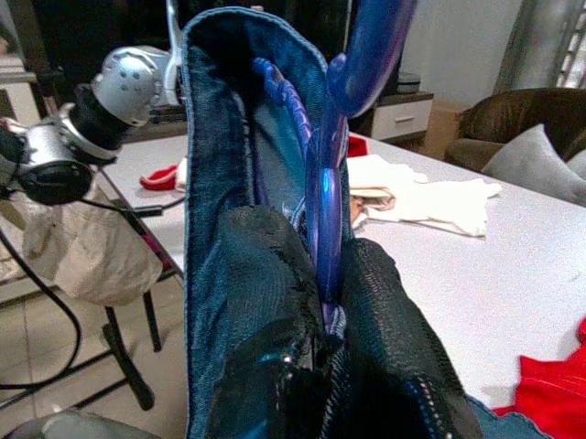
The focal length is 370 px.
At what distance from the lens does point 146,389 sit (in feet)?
3.364

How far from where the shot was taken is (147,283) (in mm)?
944

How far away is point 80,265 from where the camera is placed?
0.870m

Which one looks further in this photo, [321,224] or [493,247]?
[493,247]

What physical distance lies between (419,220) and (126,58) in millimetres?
514

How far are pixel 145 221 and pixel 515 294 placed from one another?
0.563m

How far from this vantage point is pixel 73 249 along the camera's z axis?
34.02 inches

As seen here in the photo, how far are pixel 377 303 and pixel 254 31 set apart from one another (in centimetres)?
14.9

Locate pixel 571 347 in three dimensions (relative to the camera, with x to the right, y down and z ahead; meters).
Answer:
(0.305, 0.144, 0.399)

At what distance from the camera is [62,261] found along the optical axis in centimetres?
87.5

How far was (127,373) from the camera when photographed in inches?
39.84

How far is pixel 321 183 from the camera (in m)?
0.090

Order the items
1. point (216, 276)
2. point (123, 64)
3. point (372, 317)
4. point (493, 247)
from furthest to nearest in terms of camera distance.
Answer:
1. point (493, 247)
2. point (123, 64)
3. point (216, 276)
4. point (372, 317)

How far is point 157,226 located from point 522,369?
52.3 cm

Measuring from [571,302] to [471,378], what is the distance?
0.710 feet

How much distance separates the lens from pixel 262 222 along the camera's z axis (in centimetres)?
8.3

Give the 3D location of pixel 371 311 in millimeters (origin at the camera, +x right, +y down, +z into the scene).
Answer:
(15, 18, 69)

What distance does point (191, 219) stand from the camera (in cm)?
17.6

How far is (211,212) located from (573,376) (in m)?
0.380

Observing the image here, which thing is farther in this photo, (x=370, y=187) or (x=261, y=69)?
(x=370, y=187)

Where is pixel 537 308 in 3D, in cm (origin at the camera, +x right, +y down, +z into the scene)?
(30.5, 11.7, 45.5)

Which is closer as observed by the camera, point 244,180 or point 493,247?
point 244,180

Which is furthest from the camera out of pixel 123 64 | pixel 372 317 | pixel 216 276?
pixel 123 64
